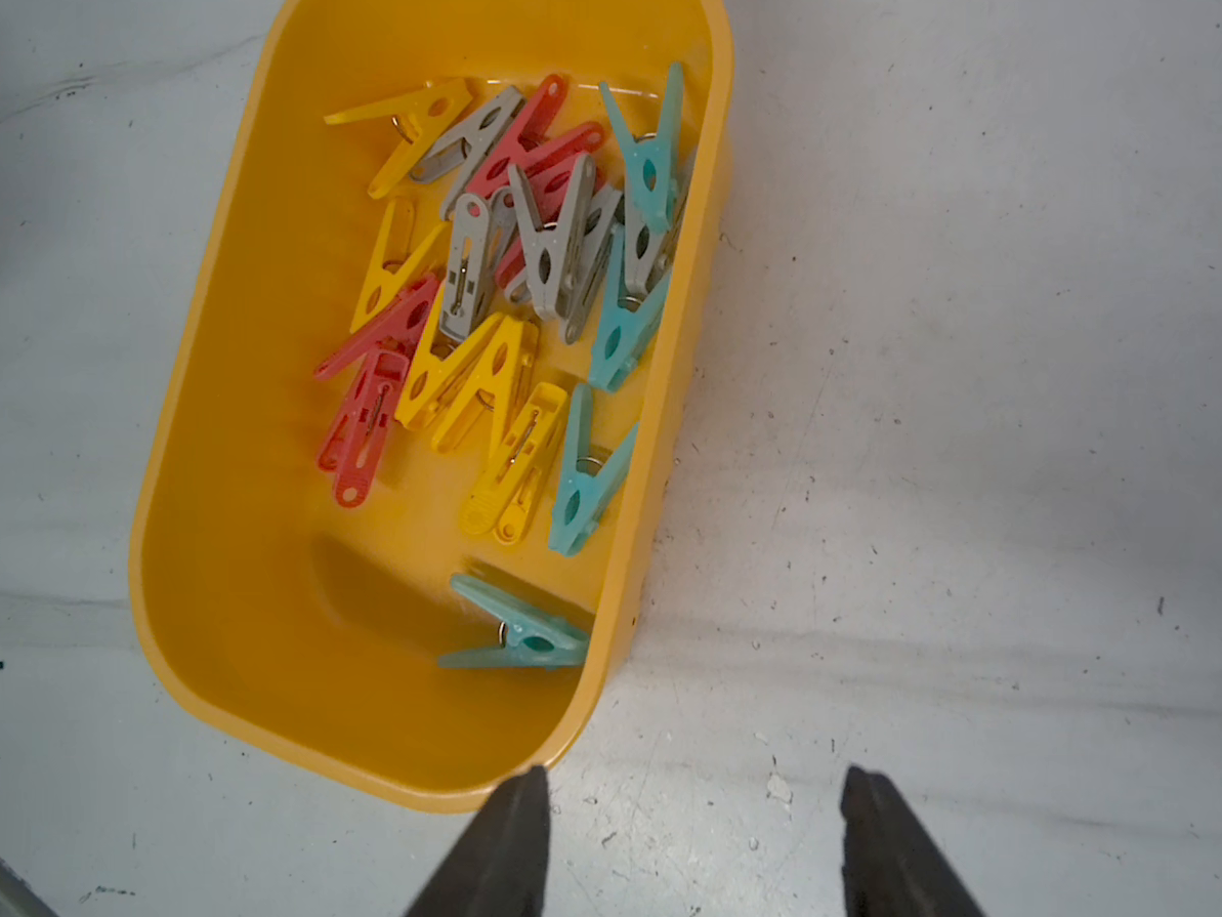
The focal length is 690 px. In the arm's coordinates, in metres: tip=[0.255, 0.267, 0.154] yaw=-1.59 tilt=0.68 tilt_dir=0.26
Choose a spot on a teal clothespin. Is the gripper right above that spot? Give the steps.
Teal clothespin: at (539, 639)
Going straight down, the gripper lands at: (794, 668)
Error right in the picture ≈ -0.088 m
Error up in the picture ≈ 0.006 m
Picture right, in the arm's axes = (cos(yaw), sin(yaw)) = (cos(-1.59), sin(-1.59)) = (-0.019, -1.000)
Picture up, in the arm's axes = (-sin(yaw), cos(yaw)) = (1.000, -0.019)
Move = error right × picture right + error up × picture up = -0.088 × (-0.019, -1.000) + 0.006 × (1.000, -0.019) = (0.008, 0.088) m
New position = tip + move = (0.255, 0.267) + (0.008, 0.088) = (0.263, 0.355) m
Length of the move = √(0.008² + 0.088²) = 0.088 m
Lined up (within 0.02 m)? 0.088 ≥ 0.02, so no
